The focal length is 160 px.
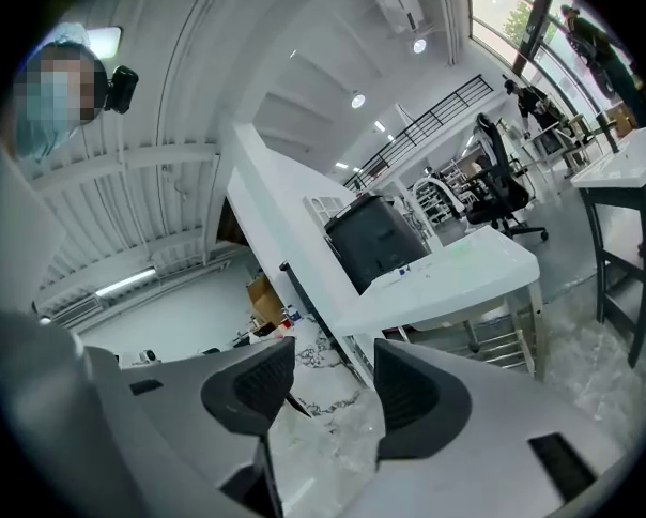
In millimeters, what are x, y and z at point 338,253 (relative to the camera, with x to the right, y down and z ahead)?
(129, -49, 1343)

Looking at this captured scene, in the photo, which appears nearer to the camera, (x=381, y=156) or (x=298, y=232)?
(x=298, y=232)

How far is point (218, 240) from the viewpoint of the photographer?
117.34 inches

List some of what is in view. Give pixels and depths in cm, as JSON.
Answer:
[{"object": "table", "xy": [456, 275], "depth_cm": 42.8}]

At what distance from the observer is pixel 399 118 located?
14.329 feet

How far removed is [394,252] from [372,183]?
18.520ft

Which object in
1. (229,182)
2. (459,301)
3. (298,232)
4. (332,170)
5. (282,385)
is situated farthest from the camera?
(332,170)

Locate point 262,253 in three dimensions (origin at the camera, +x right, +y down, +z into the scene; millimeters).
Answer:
(-731, -71, 1901)

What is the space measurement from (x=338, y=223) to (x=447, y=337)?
108.5 centimetres

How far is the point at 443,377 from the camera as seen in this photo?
0.042 metres

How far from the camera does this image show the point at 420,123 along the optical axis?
402.9 centimetres

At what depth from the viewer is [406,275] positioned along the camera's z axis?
2.514 ft

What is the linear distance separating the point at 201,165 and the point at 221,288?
304.5cm

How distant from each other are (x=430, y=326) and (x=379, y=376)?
21.03 inches

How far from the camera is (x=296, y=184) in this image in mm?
2867

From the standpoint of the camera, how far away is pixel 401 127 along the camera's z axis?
458.9cm

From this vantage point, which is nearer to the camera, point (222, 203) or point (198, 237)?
point (222, 203)

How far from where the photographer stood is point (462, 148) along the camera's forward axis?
3.929m
